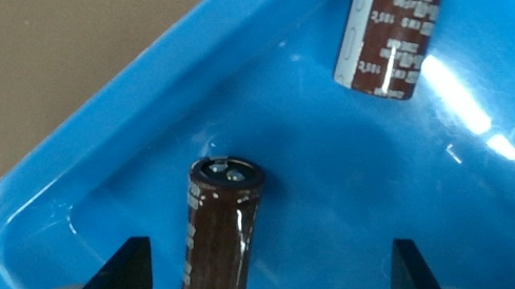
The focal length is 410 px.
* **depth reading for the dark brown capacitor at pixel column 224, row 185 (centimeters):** 15
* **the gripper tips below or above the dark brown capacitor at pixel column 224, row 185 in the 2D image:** below
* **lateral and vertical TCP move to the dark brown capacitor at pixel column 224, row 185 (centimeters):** 2 to the left and 3 up
